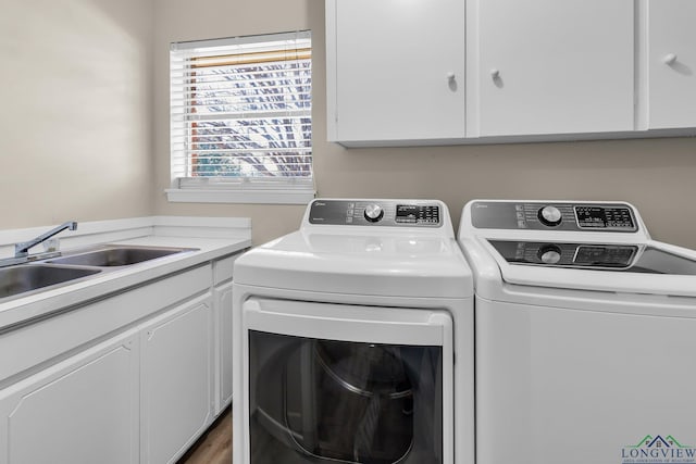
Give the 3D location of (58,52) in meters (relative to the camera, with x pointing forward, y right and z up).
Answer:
(1.62, -1.25, 0.78)

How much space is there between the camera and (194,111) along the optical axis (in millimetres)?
2258

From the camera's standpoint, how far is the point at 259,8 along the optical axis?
2.06 metres

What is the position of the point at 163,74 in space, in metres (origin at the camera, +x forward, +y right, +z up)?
(2.23, -1.10, 0.94)

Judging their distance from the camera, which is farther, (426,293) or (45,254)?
(45,254)

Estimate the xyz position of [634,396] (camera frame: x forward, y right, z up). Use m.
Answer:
(0.83, 0.63, -0.36)

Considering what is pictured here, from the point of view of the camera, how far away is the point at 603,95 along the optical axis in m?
1.38

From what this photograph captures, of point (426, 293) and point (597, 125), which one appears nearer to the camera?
point (426, 293)

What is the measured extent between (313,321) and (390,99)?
3.36 feet

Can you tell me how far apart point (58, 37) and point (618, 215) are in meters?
2.46

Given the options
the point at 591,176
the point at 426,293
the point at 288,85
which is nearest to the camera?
the point at 426,293

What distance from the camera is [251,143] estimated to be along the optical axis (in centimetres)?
218

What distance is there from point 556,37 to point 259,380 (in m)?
1.58

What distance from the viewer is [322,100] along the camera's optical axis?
2016 millimetres

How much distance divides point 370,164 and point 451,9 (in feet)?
2.53

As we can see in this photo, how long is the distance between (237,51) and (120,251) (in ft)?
4.17

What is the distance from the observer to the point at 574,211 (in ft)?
4.97

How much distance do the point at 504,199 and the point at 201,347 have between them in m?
1.56

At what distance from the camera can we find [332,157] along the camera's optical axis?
6.59 ft

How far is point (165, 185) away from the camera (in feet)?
7.41

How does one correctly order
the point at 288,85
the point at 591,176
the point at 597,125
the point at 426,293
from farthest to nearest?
the point at 288,85 → the point at 591,176 → the point at 597,125 → the point at 426,293

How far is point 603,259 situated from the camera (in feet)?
3.52

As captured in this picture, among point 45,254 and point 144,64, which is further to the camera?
point 144,64
